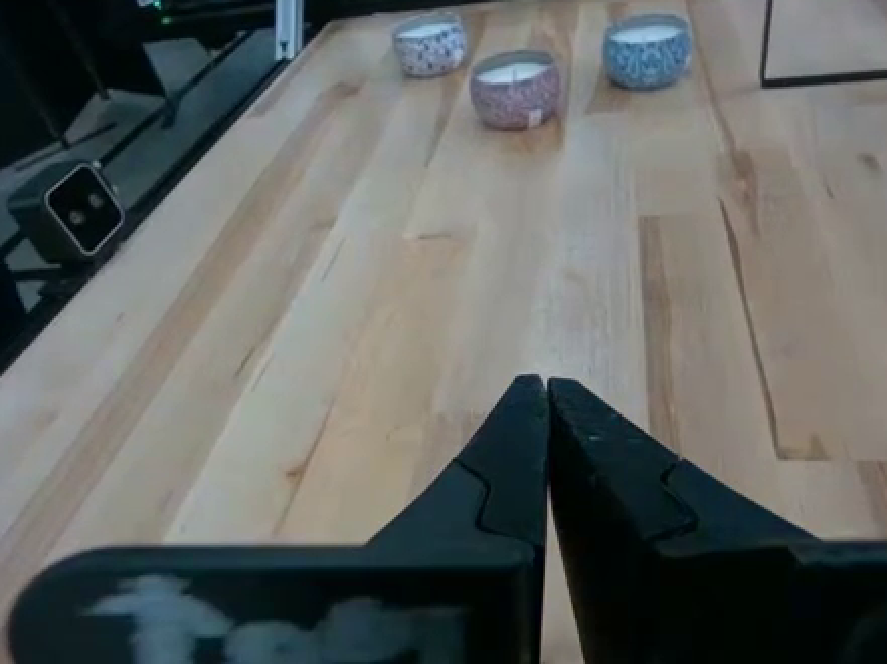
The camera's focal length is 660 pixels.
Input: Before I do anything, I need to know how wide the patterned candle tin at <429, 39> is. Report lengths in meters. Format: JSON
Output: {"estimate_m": 0.060}
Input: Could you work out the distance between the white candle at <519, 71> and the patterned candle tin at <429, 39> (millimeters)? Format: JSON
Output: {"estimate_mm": 114}
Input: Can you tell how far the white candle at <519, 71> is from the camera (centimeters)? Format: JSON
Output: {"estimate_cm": 45.5}
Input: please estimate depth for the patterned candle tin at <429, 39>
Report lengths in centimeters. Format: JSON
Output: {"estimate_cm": 52.8}
